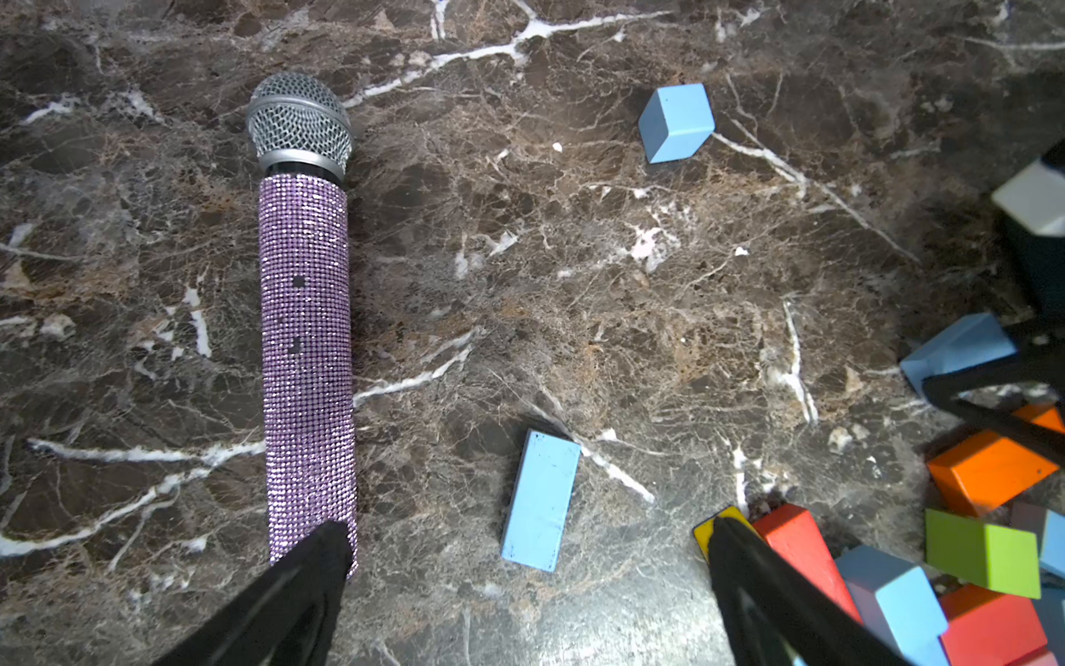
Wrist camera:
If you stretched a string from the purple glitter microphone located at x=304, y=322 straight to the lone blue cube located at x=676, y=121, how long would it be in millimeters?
around 228 mm
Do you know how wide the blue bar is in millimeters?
around 29 mm
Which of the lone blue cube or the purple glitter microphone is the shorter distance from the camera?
the purple glitter microphone
